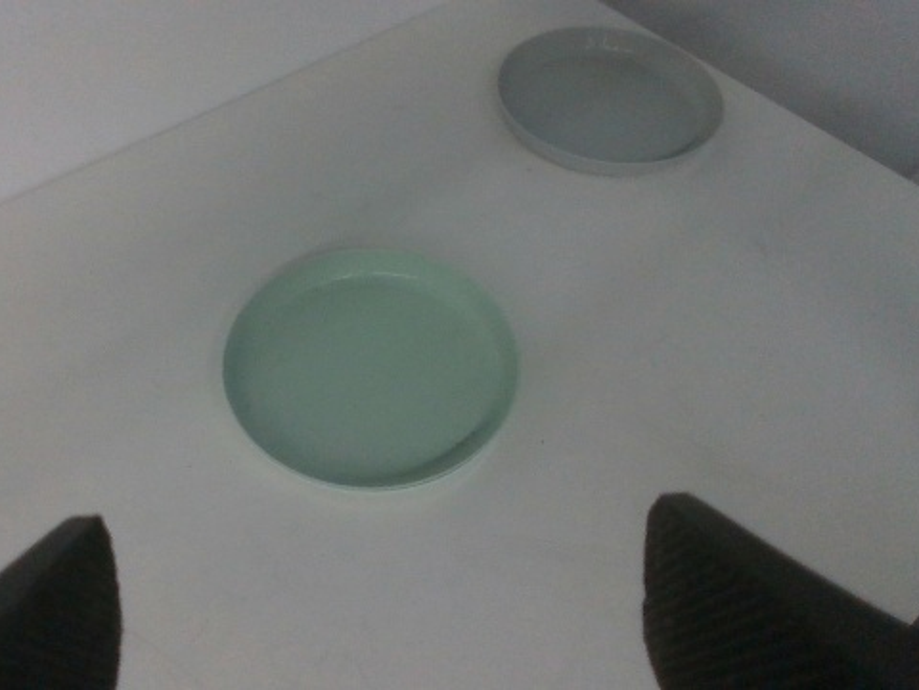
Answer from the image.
The mint green bowl at x=370, y=353 is roughly 188 millimetres across.
The estimated depth of the mint green bowl at x=370, y=353 from the camera is 578 millimetres.
